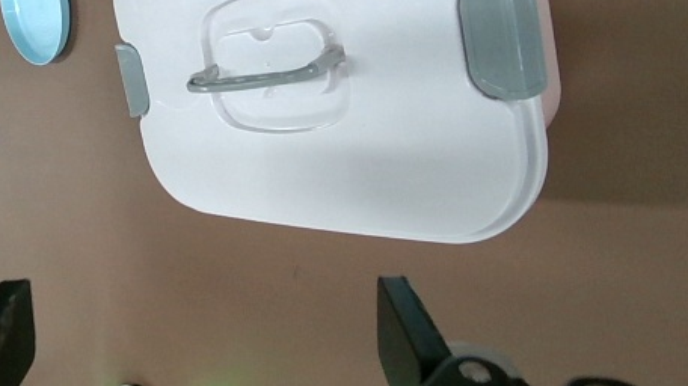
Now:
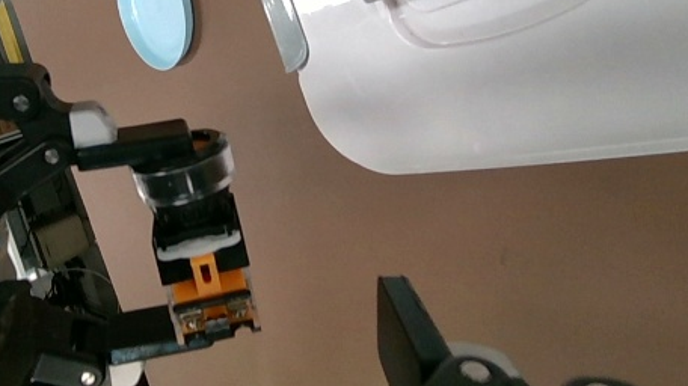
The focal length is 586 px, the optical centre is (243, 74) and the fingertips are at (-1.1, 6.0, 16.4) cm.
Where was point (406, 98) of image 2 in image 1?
[218, 158]
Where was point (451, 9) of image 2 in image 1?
[253, 102]
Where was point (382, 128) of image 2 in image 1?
[199, 177]
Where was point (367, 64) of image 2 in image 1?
[191, 126]
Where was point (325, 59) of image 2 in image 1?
[161, 113]
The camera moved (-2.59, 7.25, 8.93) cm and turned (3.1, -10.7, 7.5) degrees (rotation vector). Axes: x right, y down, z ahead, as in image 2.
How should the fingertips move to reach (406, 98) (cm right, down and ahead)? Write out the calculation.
Match in image 1: (218, 158)
Lens distortion: small
Without the rotation = (218, 158) rotated by (-3.1, 10.7, -7.5) degrees = (342, 187)
Parallax in y = 187 - 98 = 89 px
Pixels from centre = 187 - 74 = 113 px
Depth = (focal length * move down - pixels from centre * move ahead) / parallax = (586 * 7.25 - 113 * 8.93) / 89 = (4248.5 - 1009.09) / 89 = 3239.41 / 89 = 36.4 cm
Right of the camera = (x - centre x) * depth / focal length = (406 - 243) * 36.4 / 586 = 10.1 cm
Down from the camera = (y - centre y) * depth / focal length = (98 - 74) * 36.4 / 586 = 1.5 cm
Offset = (right, down, depth) - fingertips = (10.1, 1.5, 36.4) - (-1.1, 6.0, 16.4) = (11.2, -4.5, 20.0) cm
Between the fingers? no
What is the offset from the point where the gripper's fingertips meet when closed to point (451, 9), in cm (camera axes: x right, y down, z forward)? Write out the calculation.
Match in image 1: (253, 102)
Lens distortion: small
Without the rotation = (253, 102) rotated by (-3.1, 10.7, -7.5) degrees = (370, 126)
Parallax in y = 126 - 9 = 117 px
Pixels from centre = 126 - 74 = 52 px
Depth = (focal length * move down - pixels from centre * move ahead) / parallax = (586 * 7.25 - 52 * 8.93) / 117 = (4248.5 - 464.36) / 117 = 3784.14 / 117 = 32.3 cm
Right of the camera = (x - centre x) * depth / focal length = (451 - 243) * 32.3 / 586 = 11.5 cm
Down from the camera = (y - centre y) * depth / focal length = (9 - 74) * 32.3 / 586 = -3.6 cm
Offset = (right, down, depth) - fingertips = (11.5, -3.6, 32.3) - (-1.1, 6.0, 16.4) = (12.6, -9.6, 15.9) cm
Between the fingers? no
